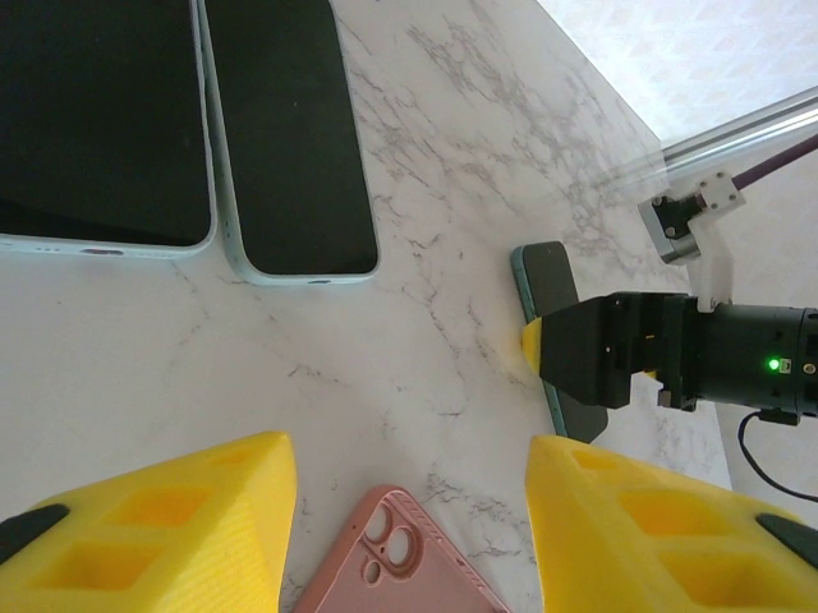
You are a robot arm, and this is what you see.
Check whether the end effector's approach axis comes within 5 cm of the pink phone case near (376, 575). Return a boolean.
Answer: False
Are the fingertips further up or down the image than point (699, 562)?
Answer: Up
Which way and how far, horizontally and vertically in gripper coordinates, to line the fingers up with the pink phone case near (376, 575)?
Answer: 1.5 cm to the left, 12.6 cm down
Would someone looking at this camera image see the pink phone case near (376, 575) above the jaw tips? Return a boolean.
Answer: False
